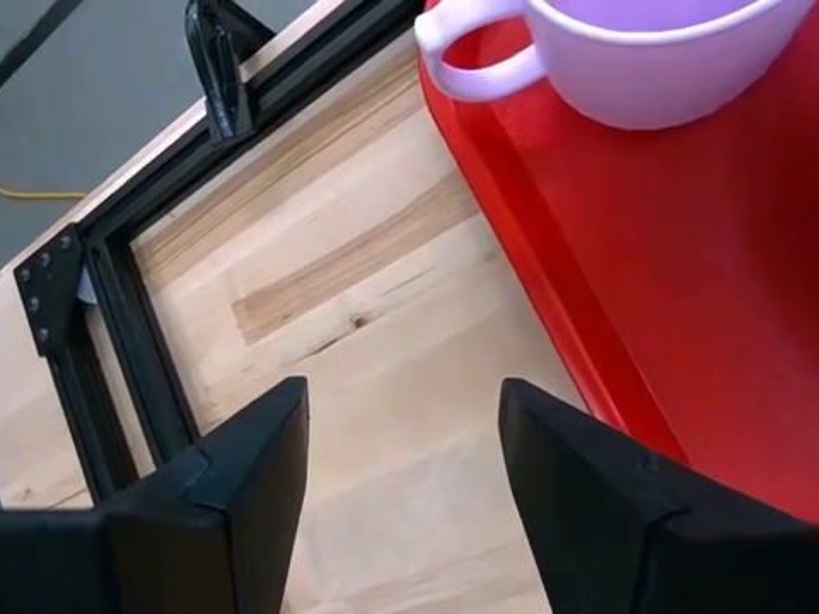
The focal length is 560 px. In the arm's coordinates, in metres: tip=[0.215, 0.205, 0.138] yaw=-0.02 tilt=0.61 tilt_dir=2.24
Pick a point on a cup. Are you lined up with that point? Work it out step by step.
Cup: pixel (632, 50)
Where the gripper would land if it went straight down: (520, 390)
Error right in the picture: about 0.045 m
Error up in the picture: about 0.090 m
Picture right, in the arm's axes = (cos(yaw), sin(yaw)) = (cos(-0.02), sin(-0.02)) = (1.000, -0.020)
Picture up, in the arm's axes = (-sin(yaw), cos(yaw)) = (0.020, 1.000)
Move = error right * picture right + error up * picture up = 0.045 * (1.000, -0.020) + 0.090 * (0.020, 1.000) = (0.047, 0.089) m
New position = tip + move = (0.215, 0.205) + (0.047, 0.089) = (0.262, 0.294) m
Length of the move = sqrt(0.047^2 + 0.089^2) = 0.101 m
Lined up (within 0.02 m)? 0.101 >= 0.02, so no
